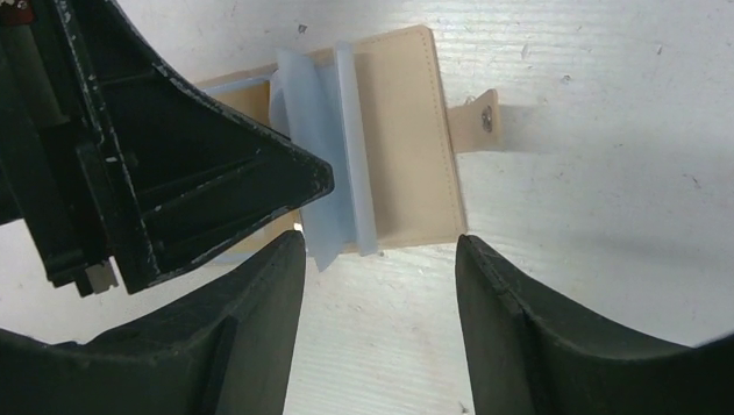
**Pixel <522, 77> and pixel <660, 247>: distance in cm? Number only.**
9.6

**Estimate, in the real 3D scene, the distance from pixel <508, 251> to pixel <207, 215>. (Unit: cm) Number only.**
13.9

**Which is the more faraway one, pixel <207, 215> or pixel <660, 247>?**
pixel <660, 247>

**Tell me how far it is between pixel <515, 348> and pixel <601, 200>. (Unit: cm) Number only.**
16.4

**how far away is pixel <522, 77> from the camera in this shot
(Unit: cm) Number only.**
22.2

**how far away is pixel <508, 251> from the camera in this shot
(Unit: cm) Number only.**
23.9

